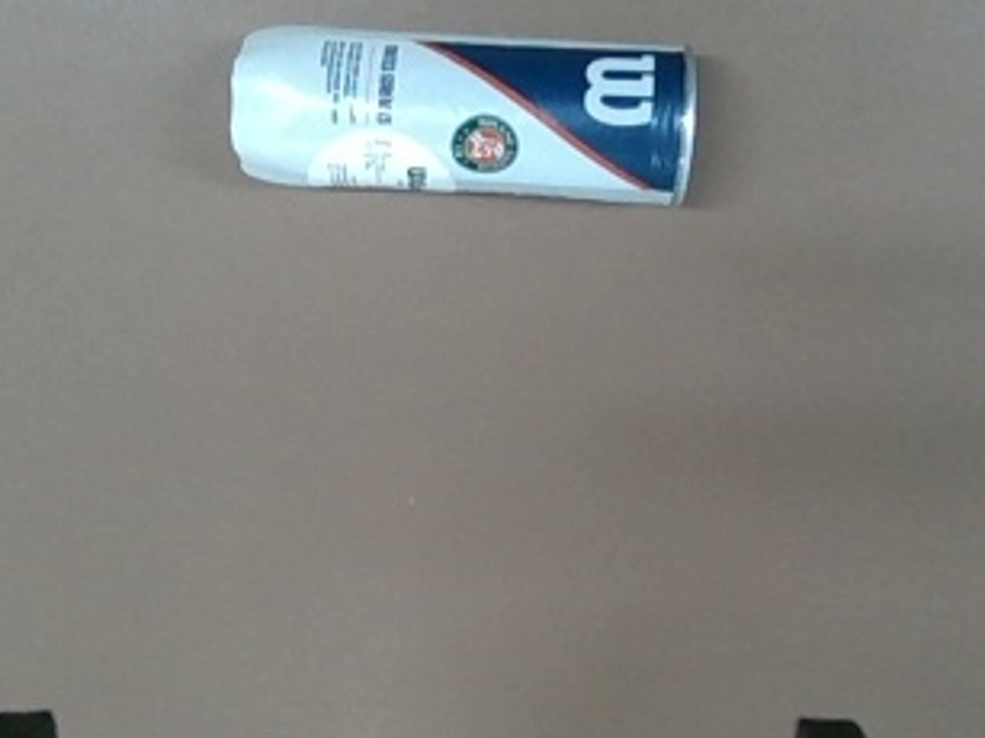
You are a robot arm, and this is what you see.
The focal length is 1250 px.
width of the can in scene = 6.9 cm
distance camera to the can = 56.2 cm
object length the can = 21.2 cm
